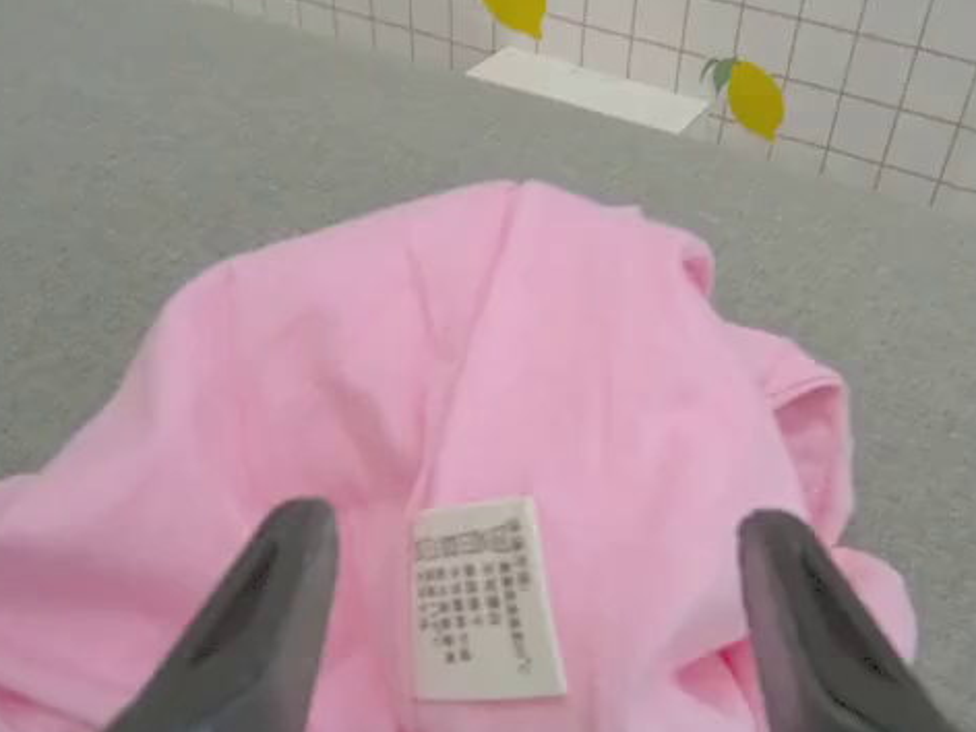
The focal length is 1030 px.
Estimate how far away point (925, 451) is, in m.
0.27
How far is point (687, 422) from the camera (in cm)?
15.9
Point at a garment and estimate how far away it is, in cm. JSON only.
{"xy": [439, 526], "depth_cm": 14.8}
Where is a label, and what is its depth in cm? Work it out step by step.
Pixel: (484, 600)
Edge pixels: (481, 502), (488, 702)
Size in the image = √((488 − 481)² + (702 − 502)²) = 200 px
Real size ≈ 2.8 cm
Distance from the camera = focal length × real size / size in the image = 1030 × 2.8 / 200 = 14.4 cm
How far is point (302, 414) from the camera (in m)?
0.16
